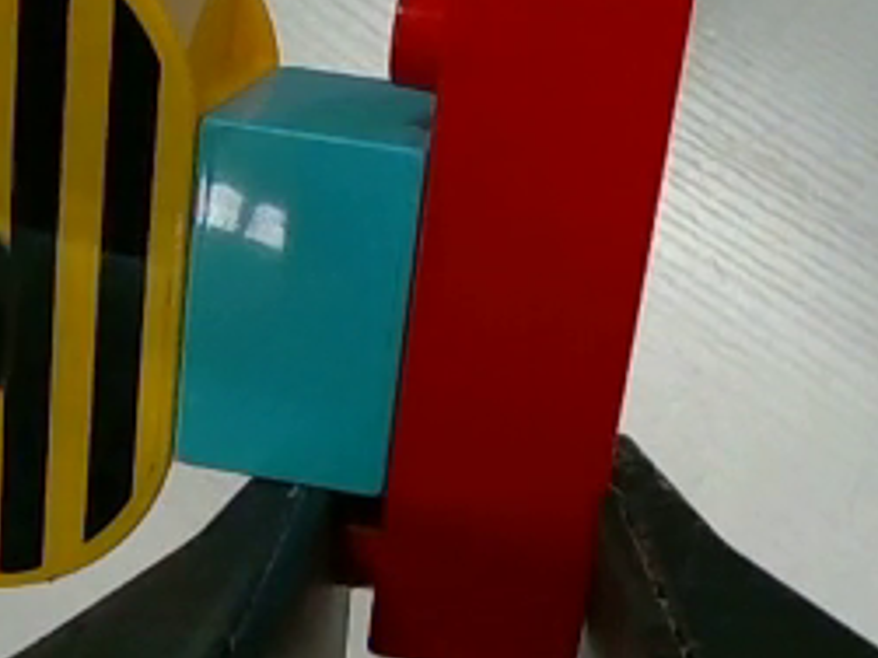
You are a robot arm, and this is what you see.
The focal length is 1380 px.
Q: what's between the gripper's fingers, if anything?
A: there's a long red block-like piece between its fingers.
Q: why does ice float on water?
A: ice is less dense than liquid water, so it floats.
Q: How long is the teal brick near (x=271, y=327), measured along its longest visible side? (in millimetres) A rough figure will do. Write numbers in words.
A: thirty-seven millimetres
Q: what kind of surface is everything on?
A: a pale, whitish surface with fine lines
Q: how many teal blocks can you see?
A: just one
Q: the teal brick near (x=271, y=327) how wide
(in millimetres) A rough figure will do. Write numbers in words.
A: nineteen millimetres
